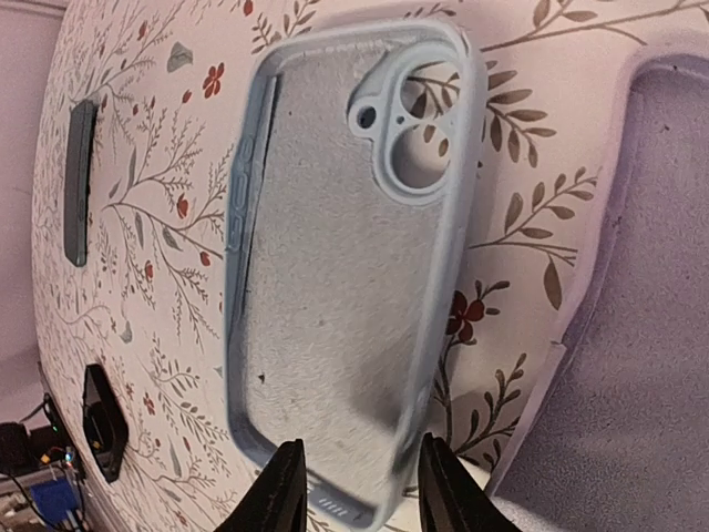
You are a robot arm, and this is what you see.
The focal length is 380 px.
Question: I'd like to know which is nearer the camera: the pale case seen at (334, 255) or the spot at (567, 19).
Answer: The closer one is the spot at (567, 19).

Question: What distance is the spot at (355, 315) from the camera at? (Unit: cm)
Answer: Depth: 10.7 cm.

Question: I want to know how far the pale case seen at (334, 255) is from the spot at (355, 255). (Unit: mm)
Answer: About 7 mm.

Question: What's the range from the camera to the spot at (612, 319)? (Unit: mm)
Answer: It's about 71 mm away.

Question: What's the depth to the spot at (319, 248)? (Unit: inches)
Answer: Approximately 4.4 in.

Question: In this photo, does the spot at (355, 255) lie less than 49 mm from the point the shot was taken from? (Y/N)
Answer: N.

